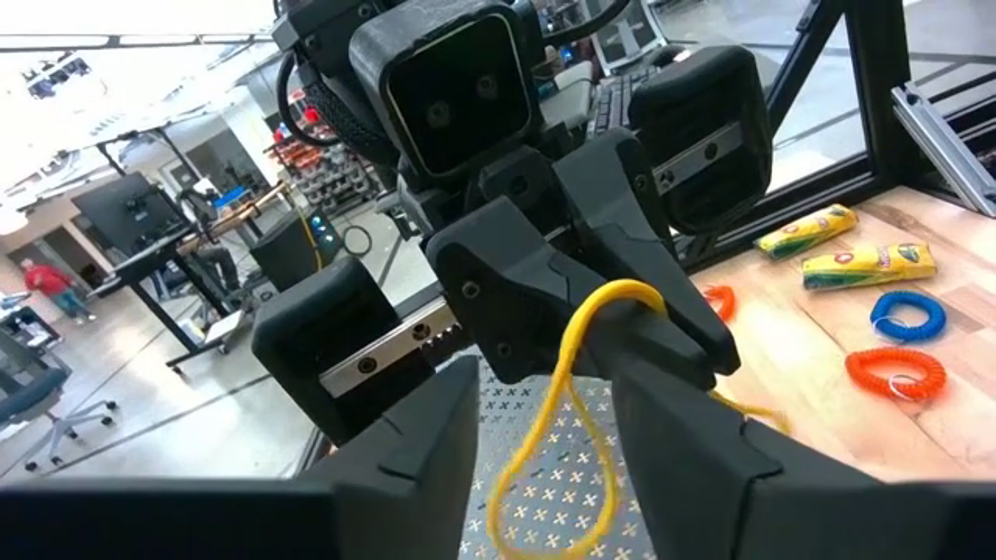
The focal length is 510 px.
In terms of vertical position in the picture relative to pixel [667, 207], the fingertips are further down.
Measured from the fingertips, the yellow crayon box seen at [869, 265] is 17.6 inches away.
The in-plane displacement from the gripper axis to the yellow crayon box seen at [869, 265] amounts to 12.1 inches to the right and 3.0 inches down.
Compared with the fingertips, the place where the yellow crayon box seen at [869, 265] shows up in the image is higher.
